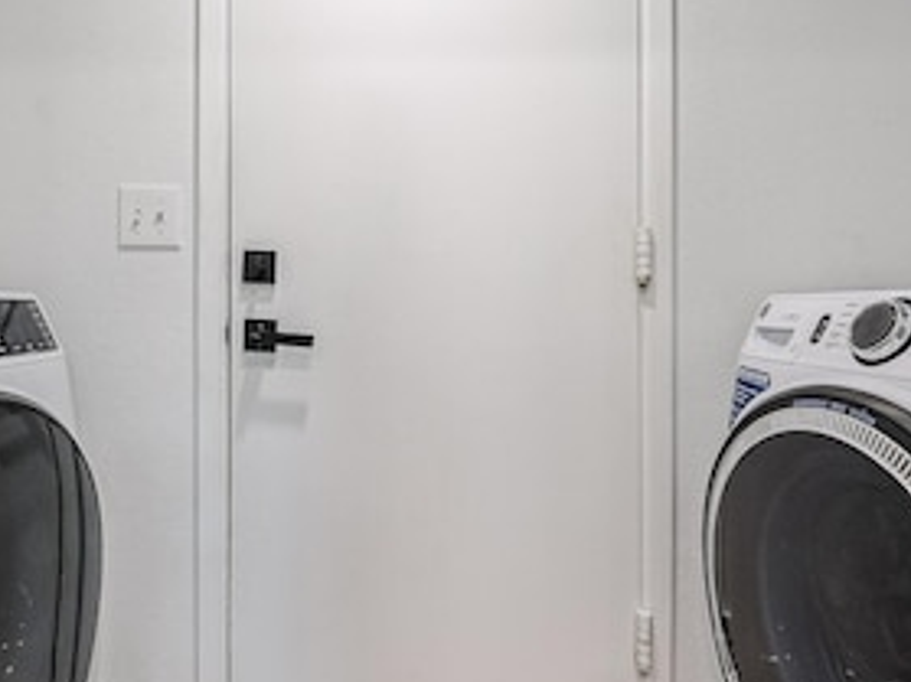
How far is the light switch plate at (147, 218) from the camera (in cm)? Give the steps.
Opposite edges: (117, 218), (186, 218)
True size ≈ 12.6 cm
Apparent size = 186 − 117 = 69 px
Focal length ≈ 790 px
Depth = focal length × true size ÷ apparent size = 790 × 12.6 ÷ 69 = 144.3 cm
